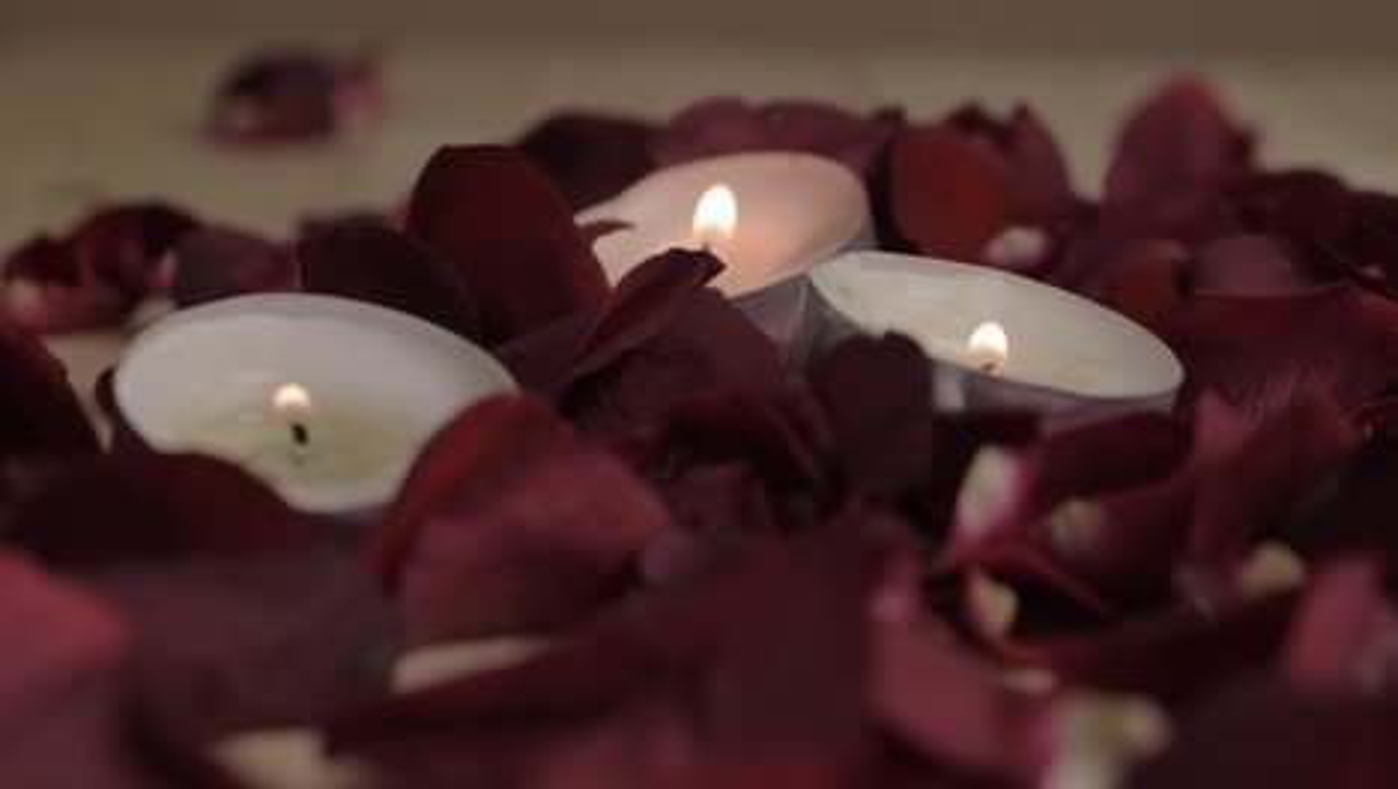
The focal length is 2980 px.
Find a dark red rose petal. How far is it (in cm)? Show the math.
Position in the image: (249, 638)
Edge pixels: (132, 641), (398, 641)
Size in pixels = 398 - 132 = 266 px
Actual size ≈ 2.3 cm
Distance = focal length * actual size / size in pixels = 2980 * 2.3 / 266 = 25.8 cm
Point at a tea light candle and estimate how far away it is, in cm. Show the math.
Position in the image: (303, 393)
Edge pixels: (115, 381), (509, 390)
Size in pixels = sqrt((509 - 115)^2 + (390 - 381)^2) = 394 px
Actual size ≈ 3.8 cm
Distance = focal length * actual size / size in pixels = 2980 * 3.8 / 394 = 28.7 cm
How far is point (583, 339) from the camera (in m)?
0.295
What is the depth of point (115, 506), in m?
0.261
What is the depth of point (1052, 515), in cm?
27.8
